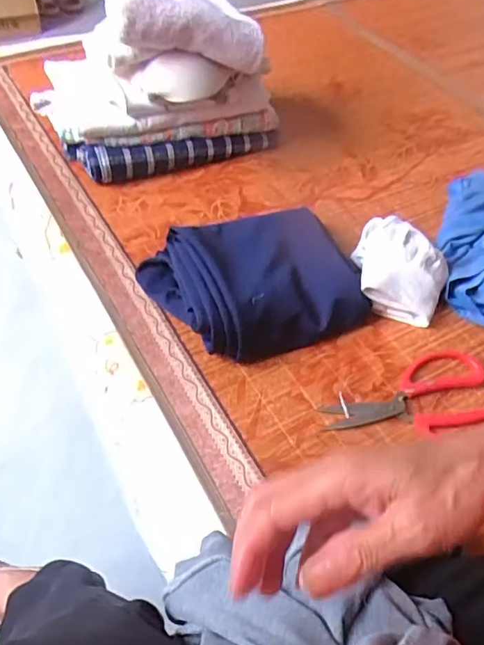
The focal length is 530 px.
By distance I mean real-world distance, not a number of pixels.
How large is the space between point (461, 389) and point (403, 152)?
0.455m

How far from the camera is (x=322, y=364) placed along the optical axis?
0.566 m

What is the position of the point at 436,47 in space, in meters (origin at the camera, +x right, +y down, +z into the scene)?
(0.398, -0.561, 1.086)

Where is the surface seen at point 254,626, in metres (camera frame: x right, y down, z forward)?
(0.007, 0.176, 0.300)

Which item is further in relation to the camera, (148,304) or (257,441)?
(148,304)

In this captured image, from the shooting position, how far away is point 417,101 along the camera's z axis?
95.2cm

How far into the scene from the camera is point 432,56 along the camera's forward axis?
1062 millimetres

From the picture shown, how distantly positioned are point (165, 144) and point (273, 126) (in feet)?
0.574

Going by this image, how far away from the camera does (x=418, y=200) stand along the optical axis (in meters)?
0.767

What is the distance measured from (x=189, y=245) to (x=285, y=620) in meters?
0.373

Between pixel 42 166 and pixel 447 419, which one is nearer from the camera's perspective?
pixel 447 419

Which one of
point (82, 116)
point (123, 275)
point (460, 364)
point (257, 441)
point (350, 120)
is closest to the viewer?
point (257, 441)

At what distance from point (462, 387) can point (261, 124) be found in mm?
496

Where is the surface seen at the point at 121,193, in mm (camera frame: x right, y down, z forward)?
(-166, -178, 745)

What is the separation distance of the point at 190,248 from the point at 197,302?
61mm

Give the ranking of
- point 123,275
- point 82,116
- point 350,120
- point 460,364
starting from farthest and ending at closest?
point 350,120 > point 82,116 > point 123,275 > point 460,364

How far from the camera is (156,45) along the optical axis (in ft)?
2.181

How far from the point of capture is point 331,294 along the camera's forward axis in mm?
589

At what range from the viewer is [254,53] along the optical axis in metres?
0.695

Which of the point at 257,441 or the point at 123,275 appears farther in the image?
the point at 123,275

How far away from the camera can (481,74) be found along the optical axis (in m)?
1.014

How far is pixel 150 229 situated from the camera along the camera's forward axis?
691mm

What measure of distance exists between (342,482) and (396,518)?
0.091ft
